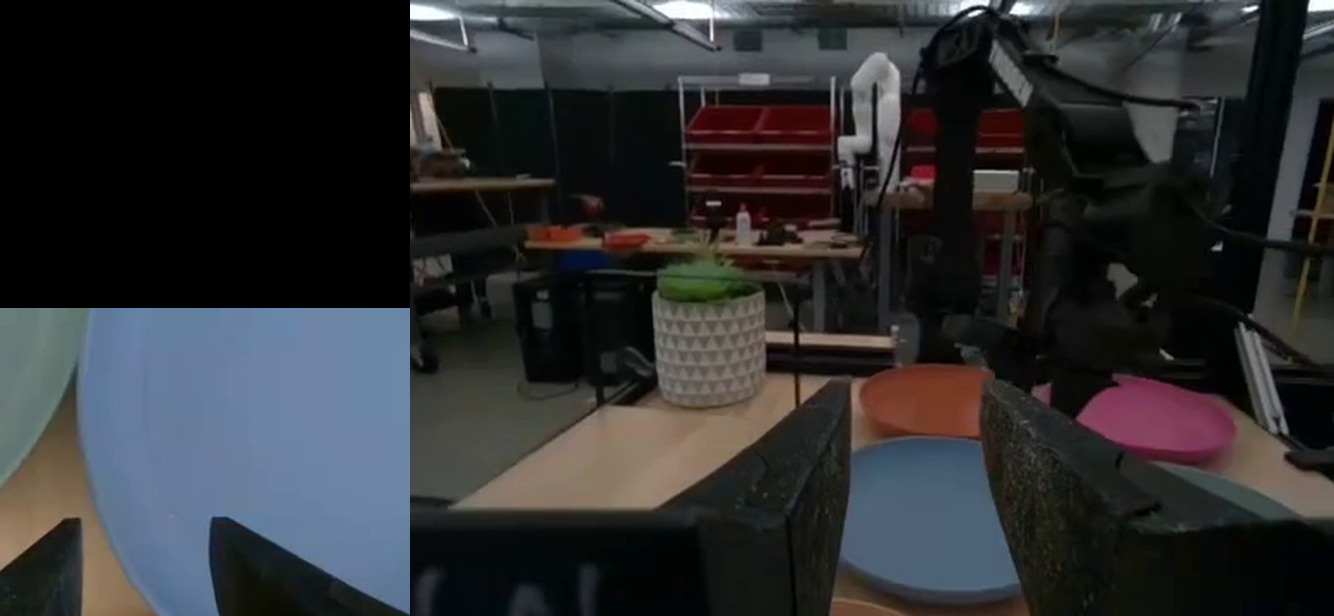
Guess how far pixel [119, 380] is from the lens.
[a] 0.075 metres [b] 0.151 metres
b

What's the straight distance from pixel [52, 430] over to pixel [253, 482]?
[a] 0.134 metres [b] 0.076 metres [c] 0.237 metres [d] 0.043 metres
b

Depth of pixel [392, 527] from the viewer?
[a] 0.213 metres [b] 0.383 metres [c] 0.118 metres
a

Is the camera more than 0.082 metres away from pixel [311, 490]?
[a] No [b] Yes
b

I want to know how far pixel [253, 482] is from the camera.
[a] 1.206 metres [b] 0.644 metres [c] 0.183 metres [d] 0.344 metres
c

What's the camera depth reading for pixel [52, 430]?
[a] 0.096 metres [b] 0.153 metres
b

What's the camera's distance to pixel [241, 585]?
[a] 0.143 metres [b] 0.090 metres
b

